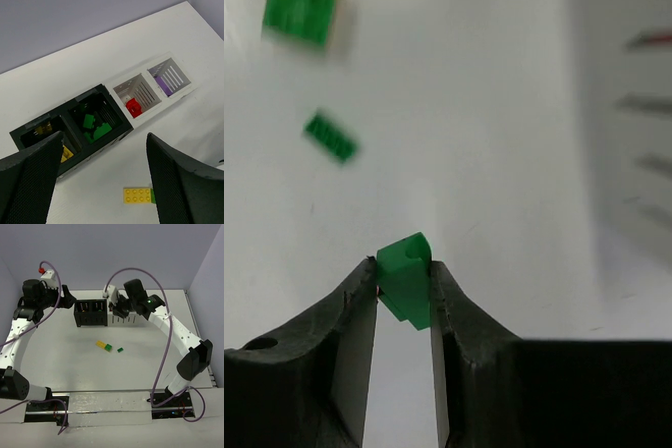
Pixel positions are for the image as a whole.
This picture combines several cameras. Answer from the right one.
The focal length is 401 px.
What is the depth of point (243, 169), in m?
0.252
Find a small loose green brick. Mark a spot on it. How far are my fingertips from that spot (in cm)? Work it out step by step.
Where the fingertips would meet: pixel (403, 268), depth ~ 14.9 cm
Small loose green brick: pixel (330, 138), depth ~ 24.7 cm
Forward = object depth - fingertip depth = 24.7 - 14.9 = 9.8 cm
Right of the fingertips ~ -4.8 cm
Down from the fingertips ~ -6.8 cm
Total distance = sqrt(forward**2 + right**2 + down**2) = sqrt(9.8**2 + (-4.8)**2 + (-6.8)**2) = 12.9 cm
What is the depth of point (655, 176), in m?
0.208
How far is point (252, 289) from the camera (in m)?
0.282
